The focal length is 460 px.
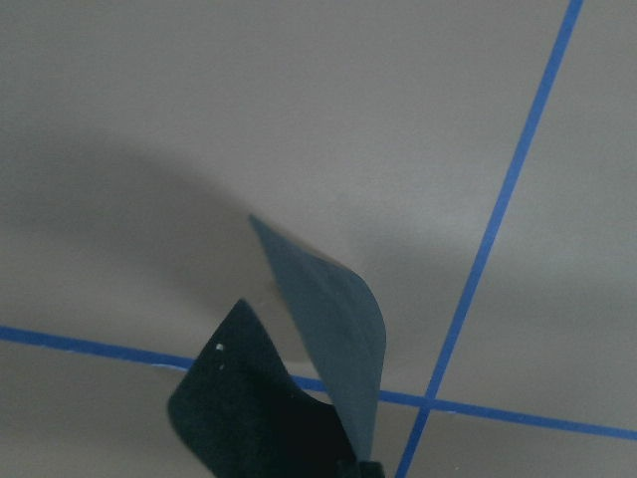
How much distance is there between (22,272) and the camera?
288 mm

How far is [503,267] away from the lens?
0.362m

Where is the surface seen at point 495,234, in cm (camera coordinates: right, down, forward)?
(13.5, -0.2, 35.2)

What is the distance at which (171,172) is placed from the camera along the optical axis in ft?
0.955

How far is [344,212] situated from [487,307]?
0.146 meters

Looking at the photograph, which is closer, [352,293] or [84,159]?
[84,159]

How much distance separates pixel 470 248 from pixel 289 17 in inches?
8.20

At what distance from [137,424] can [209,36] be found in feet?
0.892

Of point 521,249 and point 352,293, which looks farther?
point 521,249

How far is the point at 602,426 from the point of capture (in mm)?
436

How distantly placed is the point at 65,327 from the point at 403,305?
23.8 centimetres

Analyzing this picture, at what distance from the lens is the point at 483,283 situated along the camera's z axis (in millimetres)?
363

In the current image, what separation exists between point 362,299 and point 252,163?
0.405 ft

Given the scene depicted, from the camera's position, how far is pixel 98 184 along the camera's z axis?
0.283 meters

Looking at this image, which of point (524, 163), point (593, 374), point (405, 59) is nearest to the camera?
point (405, 59)

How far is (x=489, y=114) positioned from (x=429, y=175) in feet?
0.195

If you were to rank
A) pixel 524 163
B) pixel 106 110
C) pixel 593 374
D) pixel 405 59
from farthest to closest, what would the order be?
pixel 593 374
pixel 524 163
pixel 405 59
pixel 106 110

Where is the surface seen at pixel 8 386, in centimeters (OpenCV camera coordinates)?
(-20.8, 10.0, 30.6)

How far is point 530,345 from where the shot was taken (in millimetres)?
391

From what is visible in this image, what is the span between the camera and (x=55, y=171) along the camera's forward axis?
276 mm

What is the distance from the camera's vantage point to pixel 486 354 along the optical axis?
0.383 metres

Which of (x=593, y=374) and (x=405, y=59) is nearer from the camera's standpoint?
(x=405, y=59)

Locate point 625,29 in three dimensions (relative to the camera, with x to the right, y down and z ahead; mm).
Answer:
(220, -149, 327)
